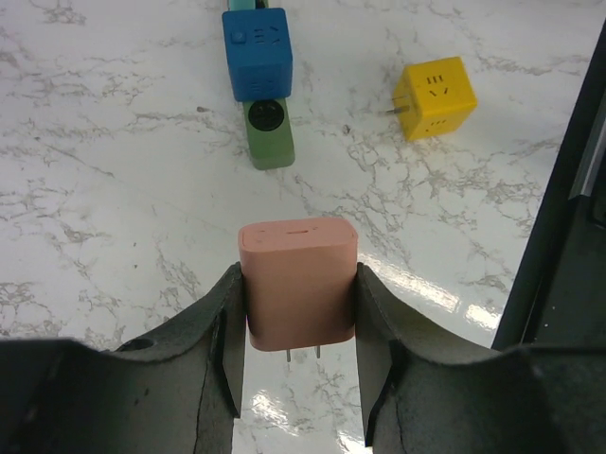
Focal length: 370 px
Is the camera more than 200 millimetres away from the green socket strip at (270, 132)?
yes
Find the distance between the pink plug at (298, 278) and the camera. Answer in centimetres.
It's roughly 12.6 centimetres from the lens.
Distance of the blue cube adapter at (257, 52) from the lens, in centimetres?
That's 33.0 centimetres.
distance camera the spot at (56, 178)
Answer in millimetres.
Around 393 millimetres.
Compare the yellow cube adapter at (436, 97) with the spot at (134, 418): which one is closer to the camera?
Going with the spot at (134, 418).
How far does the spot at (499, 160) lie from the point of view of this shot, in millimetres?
It's roughly 412 millimetres from the lens.
